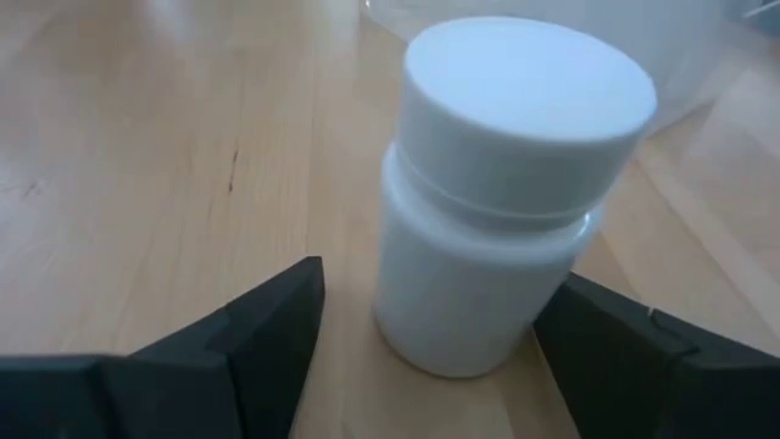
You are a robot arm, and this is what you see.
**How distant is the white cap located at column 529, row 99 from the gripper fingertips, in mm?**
It's 69 mm.

